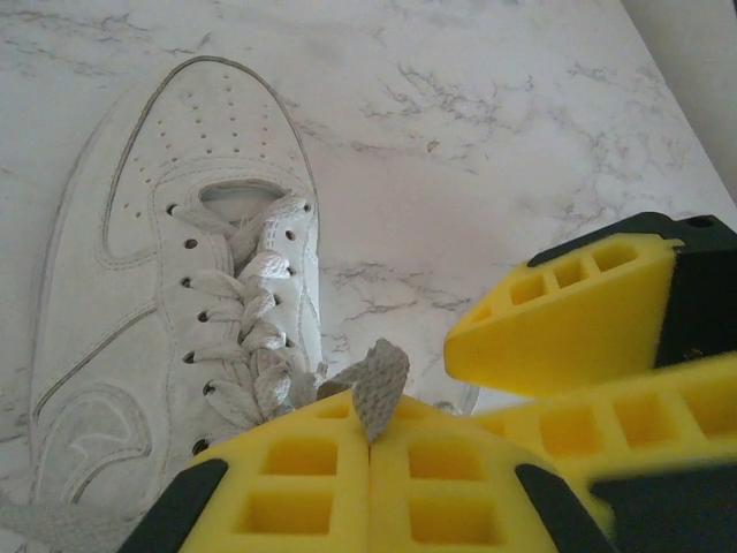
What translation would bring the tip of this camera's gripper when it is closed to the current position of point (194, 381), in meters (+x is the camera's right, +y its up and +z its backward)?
(-0.043, 0.004, -0.013)

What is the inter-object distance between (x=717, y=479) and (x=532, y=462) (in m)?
0.027

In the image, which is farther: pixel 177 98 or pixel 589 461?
pixel 177 98

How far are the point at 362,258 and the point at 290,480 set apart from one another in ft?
0.614

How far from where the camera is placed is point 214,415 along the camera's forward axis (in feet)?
0.328

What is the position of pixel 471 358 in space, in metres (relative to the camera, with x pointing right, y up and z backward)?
(0.030, -0.024, -0.131)

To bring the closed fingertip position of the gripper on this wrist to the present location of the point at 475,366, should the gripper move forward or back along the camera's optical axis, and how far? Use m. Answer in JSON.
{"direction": "forward", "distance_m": 0.037}

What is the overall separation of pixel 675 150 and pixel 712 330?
46.9 centimetres

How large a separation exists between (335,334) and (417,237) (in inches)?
3.23

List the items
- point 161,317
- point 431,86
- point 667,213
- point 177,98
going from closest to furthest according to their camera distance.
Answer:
point 161,317
point 177,98
point 431,86
point 667,213

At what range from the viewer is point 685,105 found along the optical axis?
560mm

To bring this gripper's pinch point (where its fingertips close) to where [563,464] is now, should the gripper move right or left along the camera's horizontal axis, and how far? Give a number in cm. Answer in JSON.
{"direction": "right", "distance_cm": 3.4}

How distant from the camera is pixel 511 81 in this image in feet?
1.221

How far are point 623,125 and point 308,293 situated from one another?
0.432 meters

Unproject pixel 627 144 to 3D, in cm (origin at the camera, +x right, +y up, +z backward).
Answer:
(25.3, 12.6, -43.5)

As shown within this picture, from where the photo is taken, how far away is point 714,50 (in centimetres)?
53.0

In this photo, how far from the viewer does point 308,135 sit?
0.830 ft

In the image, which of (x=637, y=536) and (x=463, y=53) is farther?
(x=463, y=53)

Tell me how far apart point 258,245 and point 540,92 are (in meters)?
0.346

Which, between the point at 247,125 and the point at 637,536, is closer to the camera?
the point at 637,536

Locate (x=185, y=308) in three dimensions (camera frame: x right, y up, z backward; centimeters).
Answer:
(-5.0, -0.9, -12.5)

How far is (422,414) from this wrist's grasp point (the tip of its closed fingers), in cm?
1.8

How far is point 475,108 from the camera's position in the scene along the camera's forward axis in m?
0.336

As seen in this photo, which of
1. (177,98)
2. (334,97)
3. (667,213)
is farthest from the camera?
(667,213)

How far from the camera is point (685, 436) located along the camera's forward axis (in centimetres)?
7.3

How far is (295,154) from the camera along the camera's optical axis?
0.176m

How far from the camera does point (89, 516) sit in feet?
0.341
